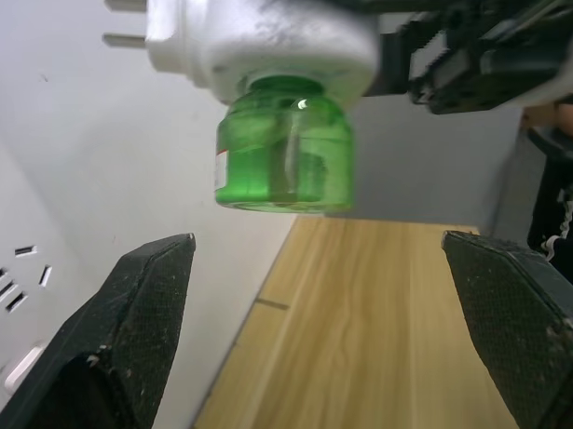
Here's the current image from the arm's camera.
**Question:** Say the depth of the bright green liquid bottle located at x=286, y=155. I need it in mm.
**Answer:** Its depth is about 97 mm.

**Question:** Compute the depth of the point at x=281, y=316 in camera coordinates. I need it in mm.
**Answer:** The camera is 445 mm from the point at x=281, y=316.

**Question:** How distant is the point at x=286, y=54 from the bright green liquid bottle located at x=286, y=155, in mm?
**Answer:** The distance is about 25 mm.

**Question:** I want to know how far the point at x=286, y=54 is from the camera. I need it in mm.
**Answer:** The point at x=286, y=54 sits about 91 mm away.

